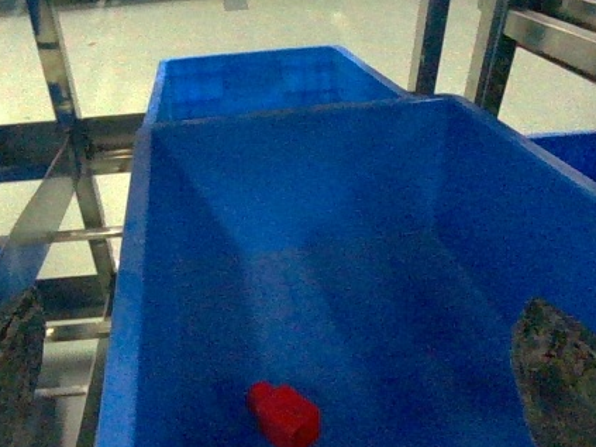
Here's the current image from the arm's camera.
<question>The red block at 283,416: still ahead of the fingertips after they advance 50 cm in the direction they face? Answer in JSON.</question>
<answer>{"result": false}</answer>
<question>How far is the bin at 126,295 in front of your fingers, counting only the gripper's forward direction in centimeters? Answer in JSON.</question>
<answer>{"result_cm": 18.3}</answer>
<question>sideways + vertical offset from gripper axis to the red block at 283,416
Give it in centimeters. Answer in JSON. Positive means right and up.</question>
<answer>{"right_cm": 3.3, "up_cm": -28.6}</answer>
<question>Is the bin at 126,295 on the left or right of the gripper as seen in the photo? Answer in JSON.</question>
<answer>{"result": "left"}</answer>
